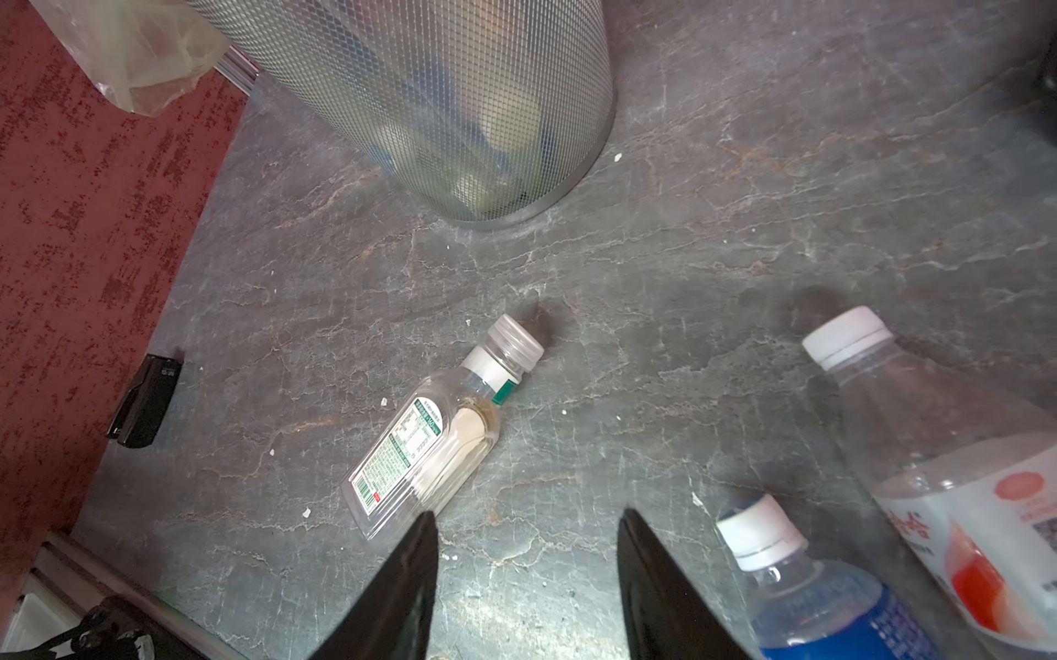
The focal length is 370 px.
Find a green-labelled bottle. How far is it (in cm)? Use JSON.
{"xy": [435, 446], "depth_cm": 23.4}
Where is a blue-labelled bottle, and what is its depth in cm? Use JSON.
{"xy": [818, 594], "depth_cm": 15.4}
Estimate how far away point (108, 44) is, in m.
0.18
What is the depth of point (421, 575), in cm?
8.2
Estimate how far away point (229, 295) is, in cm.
48.8
